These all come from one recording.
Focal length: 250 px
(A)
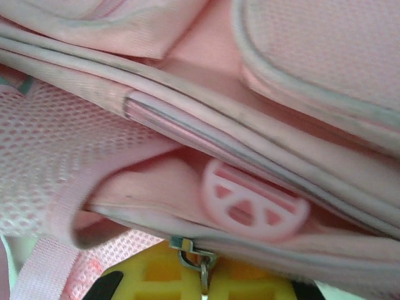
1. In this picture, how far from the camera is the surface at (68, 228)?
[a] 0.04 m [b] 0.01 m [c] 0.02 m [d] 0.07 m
d
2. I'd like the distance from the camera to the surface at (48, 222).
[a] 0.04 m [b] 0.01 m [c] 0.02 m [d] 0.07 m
d
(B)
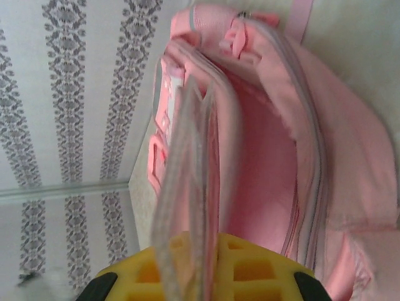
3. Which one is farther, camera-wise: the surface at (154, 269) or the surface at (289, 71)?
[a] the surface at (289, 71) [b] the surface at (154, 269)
a
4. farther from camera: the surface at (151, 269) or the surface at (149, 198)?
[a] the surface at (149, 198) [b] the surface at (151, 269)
a
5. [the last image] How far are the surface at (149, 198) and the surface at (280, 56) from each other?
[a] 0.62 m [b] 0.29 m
a
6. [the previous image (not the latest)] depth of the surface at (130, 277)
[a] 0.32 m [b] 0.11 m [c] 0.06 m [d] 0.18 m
c
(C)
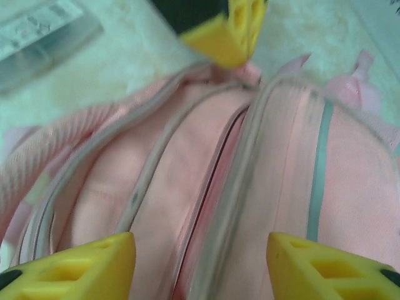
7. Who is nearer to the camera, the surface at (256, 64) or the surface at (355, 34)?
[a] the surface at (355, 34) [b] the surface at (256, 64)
b
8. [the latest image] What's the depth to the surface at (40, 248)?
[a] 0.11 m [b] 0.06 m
a
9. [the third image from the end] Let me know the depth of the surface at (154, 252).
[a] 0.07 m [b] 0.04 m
a
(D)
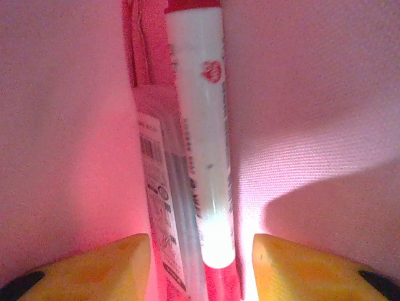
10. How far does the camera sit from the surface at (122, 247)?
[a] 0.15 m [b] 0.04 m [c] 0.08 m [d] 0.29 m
c
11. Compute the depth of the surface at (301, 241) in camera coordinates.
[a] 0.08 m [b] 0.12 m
a
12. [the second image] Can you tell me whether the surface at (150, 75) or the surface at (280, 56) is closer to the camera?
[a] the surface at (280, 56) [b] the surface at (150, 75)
a
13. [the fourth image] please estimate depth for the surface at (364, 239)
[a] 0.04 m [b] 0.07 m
b
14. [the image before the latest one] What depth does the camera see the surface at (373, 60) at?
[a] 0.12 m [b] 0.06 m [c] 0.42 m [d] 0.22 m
c
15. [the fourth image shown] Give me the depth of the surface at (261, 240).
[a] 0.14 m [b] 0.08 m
b
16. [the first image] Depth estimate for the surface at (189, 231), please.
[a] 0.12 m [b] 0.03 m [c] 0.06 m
c
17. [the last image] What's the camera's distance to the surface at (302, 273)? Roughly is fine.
0.06 m
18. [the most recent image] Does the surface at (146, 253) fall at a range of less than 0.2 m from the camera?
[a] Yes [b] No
a
